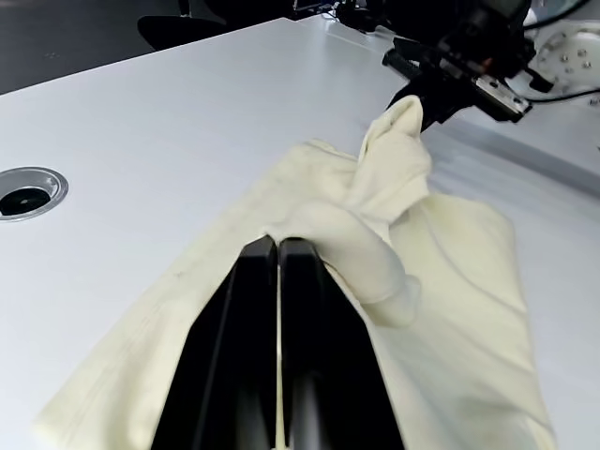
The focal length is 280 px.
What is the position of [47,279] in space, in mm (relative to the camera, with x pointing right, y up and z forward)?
(-155, -26, 174)

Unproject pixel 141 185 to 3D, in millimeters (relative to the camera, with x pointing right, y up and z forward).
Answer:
(-138, 46, 248)

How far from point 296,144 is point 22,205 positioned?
253mm

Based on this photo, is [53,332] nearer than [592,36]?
Yes

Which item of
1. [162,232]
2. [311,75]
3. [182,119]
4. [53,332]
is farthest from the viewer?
[311,75]

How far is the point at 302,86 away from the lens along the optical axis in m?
0.47

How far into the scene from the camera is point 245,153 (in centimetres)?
31.1

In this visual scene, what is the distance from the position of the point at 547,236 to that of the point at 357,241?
32.1 cm

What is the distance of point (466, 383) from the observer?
168 millimetres

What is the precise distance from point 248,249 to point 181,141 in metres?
0.27

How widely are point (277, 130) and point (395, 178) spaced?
20.0cm

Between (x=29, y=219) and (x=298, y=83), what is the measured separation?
413 mm

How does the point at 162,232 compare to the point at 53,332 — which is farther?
the point at 162,232

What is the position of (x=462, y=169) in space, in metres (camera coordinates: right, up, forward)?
(0.215, 0.091, 0.374)

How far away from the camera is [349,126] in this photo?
401 millimetres

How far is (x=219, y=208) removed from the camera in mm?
245

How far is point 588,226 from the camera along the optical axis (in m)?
0.34

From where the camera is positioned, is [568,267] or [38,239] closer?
[38,239]

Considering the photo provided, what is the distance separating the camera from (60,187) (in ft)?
0.74

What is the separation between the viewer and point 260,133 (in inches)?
13.60

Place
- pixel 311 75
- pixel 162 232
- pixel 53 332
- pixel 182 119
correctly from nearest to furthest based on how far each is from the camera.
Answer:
pixel 53 332, pixel 162 232, pixel 182 119, pixel 311 75

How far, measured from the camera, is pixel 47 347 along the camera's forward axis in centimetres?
14.9

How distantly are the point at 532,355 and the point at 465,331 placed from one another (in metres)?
0.05
